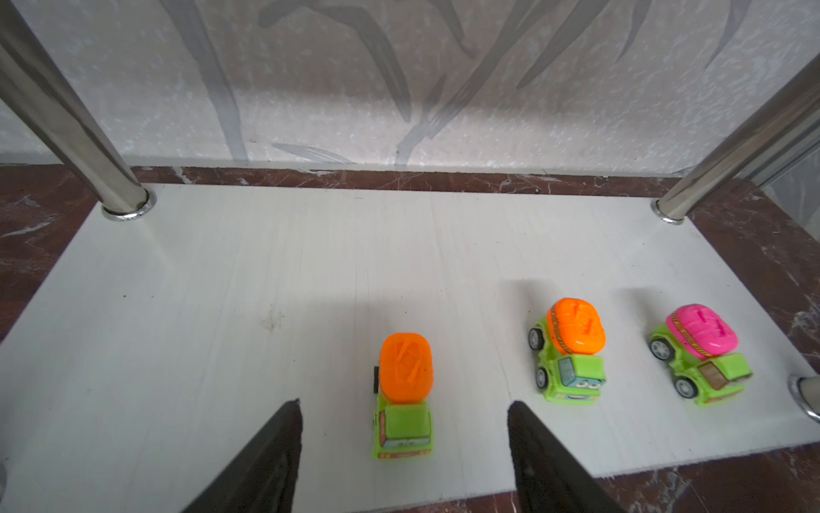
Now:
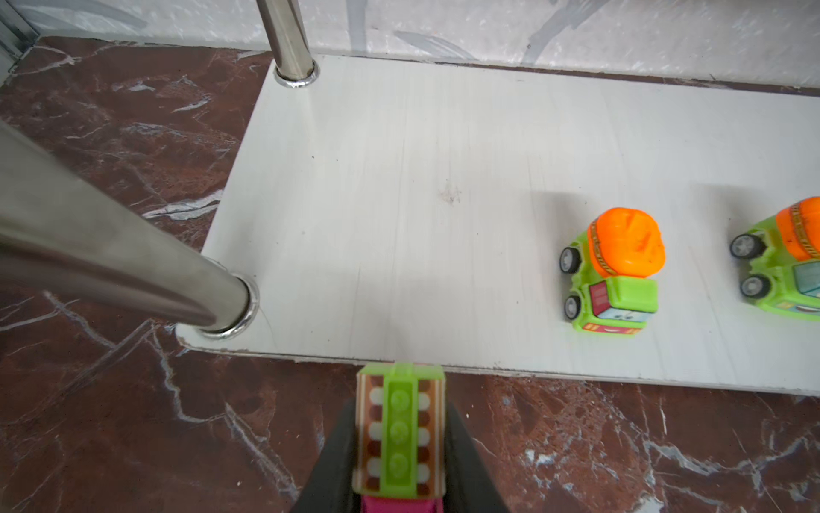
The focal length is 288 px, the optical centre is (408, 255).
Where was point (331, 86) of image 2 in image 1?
[165, 215]
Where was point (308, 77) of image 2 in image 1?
[139, 209]
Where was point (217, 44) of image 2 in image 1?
hidden
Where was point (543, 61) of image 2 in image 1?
[413, 162]
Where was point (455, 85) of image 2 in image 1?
[296, 206]
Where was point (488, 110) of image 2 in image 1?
[325, 228]
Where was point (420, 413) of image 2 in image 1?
moved
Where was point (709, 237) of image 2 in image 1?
[512, 332]
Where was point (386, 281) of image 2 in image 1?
[180, 435]
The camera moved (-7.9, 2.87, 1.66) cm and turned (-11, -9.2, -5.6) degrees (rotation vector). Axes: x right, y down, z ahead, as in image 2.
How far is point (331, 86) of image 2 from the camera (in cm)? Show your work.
In image 1: (165, 215)
Lens distortion: small, but non-square pixels can throw off triangulation
Depth ~ 20.1 cm
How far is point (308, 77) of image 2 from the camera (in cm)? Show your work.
In image 1: (139, 209)
Lens distortion: small, but non-square pixels can throw off triangulation
Depth ~ 19.9 cm
